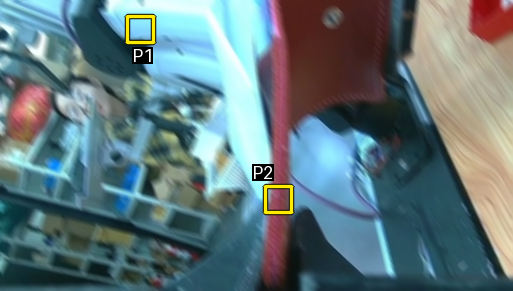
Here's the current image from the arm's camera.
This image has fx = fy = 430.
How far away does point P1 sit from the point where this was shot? 44.8 cm
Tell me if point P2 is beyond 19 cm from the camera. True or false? false
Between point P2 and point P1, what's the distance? 39.5 cm
